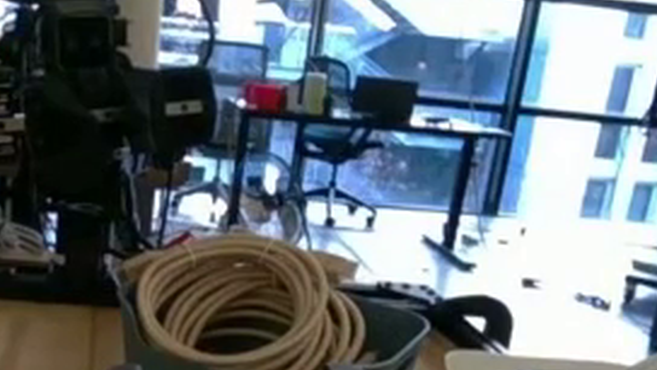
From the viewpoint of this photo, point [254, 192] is 13.0 ft away.
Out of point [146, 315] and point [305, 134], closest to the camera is point [146, 315].
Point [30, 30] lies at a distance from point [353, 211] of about 12.6 ft.
